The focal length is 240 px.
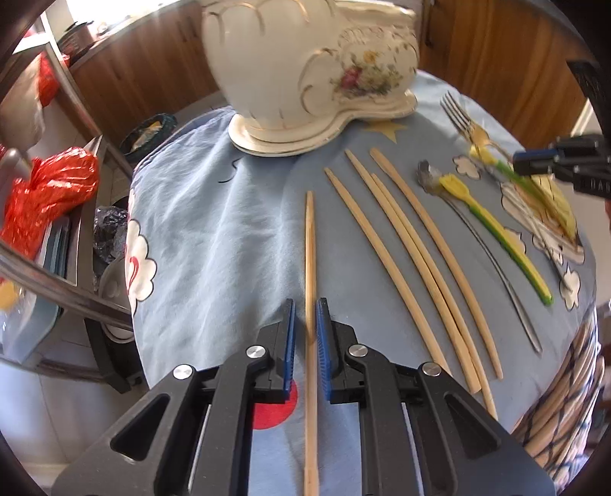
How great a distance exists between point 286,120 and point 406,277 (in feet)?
0.419

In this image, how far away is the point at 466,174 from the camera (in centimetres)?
16.0

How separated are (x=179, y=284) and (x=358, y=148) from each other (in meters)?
0.169

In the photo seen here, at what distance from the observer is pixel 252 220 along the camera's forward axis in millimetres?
150

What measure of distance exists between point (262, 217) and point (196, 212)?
0.052 metres

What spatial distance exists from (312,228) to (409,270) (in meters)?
0.065

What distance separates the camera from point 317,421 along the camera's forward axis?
0.319ft

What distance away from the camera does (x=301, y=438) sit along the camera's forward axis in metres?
0.094

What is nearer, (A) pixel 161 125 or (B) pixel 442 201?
(B) pixel 442 201

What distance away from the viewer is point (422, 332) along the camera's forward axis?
0.367ft

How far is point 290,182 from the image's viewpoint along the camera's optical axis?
163mm

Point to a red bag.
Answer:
[49, 191]

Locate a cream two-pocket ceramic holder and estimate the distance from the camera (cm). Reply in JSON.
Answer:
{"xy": [305, 68], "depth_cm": 10.4}

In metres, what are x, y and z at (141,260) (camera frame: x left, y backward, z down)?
(0.123, -0.150, 0.008)

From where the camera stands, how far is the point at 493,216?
0.459 feet

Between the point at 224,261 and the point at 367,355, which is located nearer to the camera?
the point at 367,355

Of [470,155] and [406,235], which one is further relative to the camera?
[470,155]

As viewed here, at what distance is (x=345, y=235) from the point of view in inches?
5.65

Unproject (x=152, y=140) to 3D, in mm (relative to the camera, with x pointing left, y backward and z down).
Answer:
(539, -655, -396)
